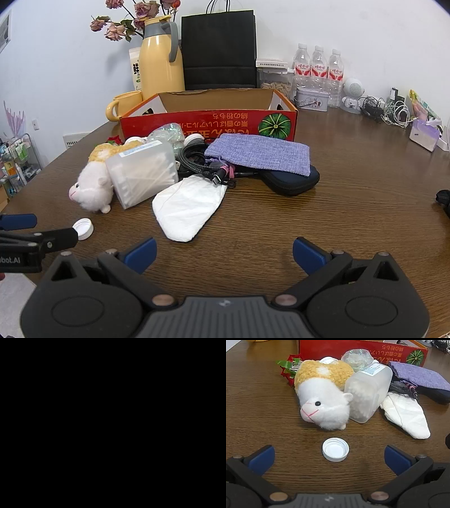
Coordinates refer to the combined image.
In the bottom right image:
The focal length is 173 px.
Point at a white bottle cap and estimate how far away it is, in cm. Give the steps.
Position in the image: (335, 448)
Opposite edges: (322, 449), (349, 449)
Size in pixels = 349 − 322 = 27 px
Real size ≈ 3.1 cm
Distance from the camera = focal length × real size ÷ size in pixels = 173 × 3.1 ÷ 27 = 19.9 cm
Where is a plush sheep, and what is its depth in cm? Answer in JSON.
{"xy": [325, 397], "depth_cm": 20.4}
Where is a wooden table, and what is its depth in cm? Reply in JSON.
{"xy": [227, 399], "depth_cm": 25.4}
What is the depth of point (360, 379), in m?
0.21
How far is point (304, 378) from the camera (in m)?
0.23
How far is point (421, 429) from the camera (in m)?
0.22
